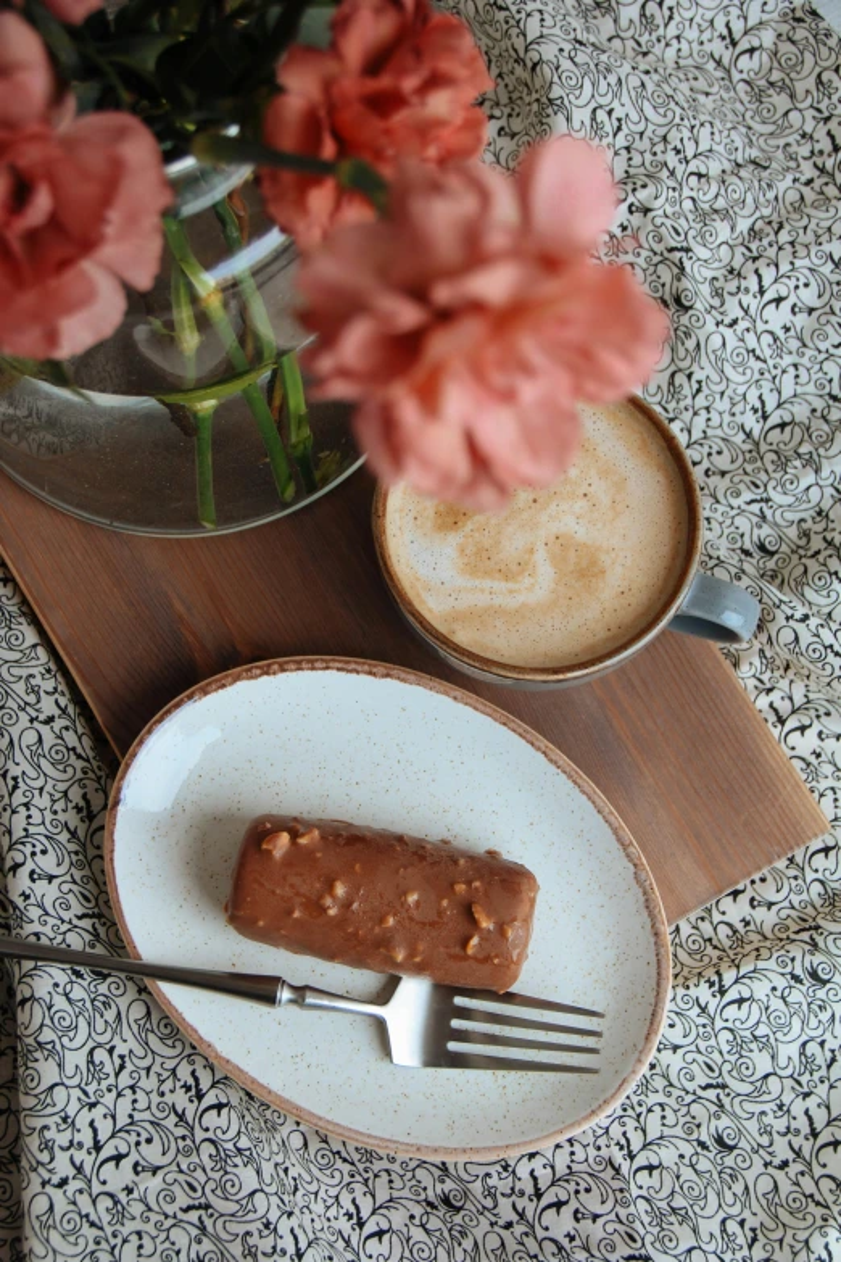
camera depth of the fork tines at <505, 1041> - 51 cm
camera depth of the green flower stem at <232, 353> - 43 cm
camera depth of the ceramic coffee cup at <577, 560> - 51 cm
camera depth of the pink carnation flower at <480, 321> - 30 cm
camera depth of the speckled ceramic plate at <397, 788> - 52 cm
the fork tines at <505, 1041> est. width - 2 cm
